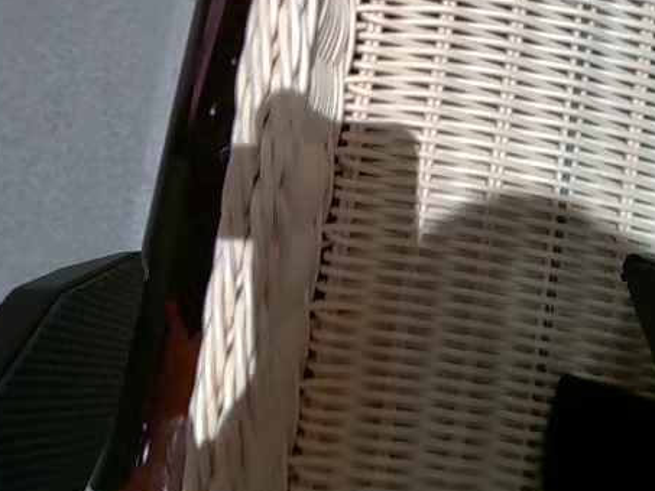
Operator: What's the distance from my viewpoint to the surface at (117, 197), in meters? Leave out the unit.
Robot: 0.491
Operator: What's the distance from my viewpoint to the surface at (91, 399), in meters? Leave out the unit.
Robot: 0.092
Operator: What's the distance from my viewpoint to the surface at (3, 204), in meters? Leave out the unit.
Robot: 0.483
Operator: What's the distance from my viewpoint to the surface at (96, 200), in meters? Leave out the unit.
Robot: 0.491
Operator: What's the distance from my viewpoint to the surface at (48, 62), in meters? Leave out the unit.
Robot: 0.484
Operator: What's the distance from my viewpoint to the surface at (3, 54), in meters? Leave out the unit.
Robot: 0.484
